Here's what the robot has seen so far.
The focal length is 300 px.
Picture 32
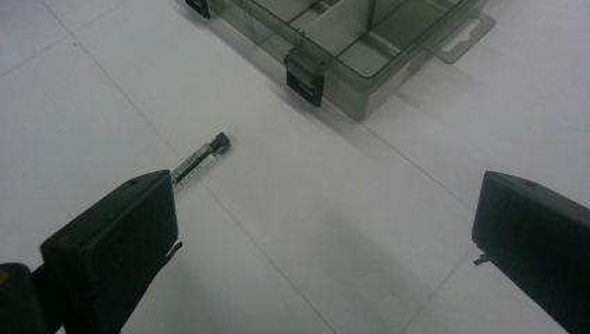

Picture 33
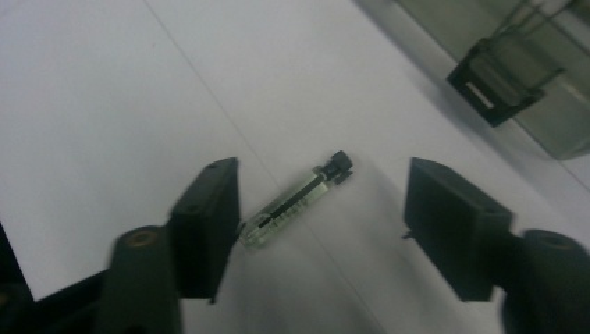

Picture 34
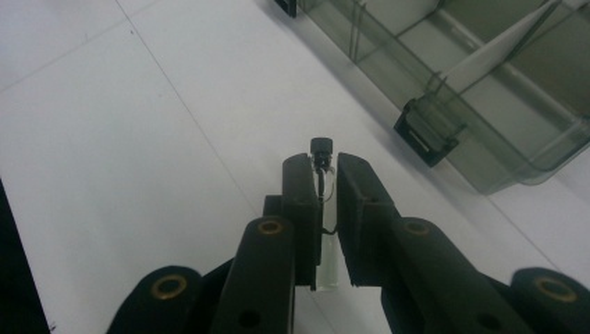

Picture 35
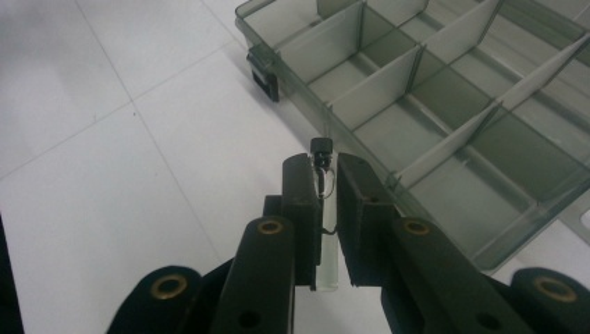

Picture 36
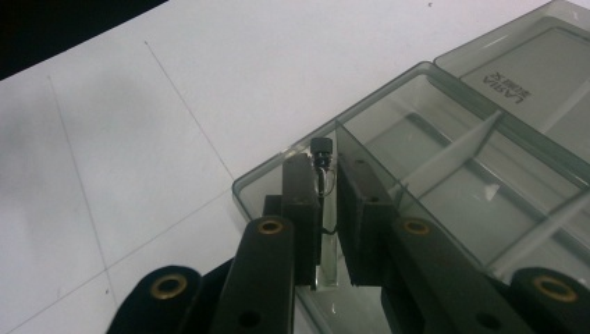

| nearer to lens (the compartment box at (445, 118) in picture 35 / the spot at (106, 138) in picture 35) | The compartment box at (445, 118) in picture 35 |
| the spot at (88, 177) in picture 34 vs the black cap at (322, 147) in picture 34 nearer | The black cap at (322, 147) in picture 34 |
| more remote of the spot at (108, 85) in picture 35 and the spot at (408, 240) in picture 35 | The spot at (108, 85) in picture 35 |
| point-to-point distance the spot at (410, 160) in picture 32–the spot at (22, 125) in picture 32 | 25.3 cm |
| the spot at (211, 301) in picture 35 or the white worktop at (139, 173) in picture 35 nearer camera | The spot at (211, 301) in picture 35 |
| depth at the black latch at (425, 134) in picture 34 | 13.0 cm |
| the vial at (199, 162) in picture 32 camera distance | 17.6 cm |
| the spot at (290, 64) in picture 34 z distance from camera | 17.6 cm |
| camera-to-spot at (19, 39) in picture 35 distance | 27.1 cm |
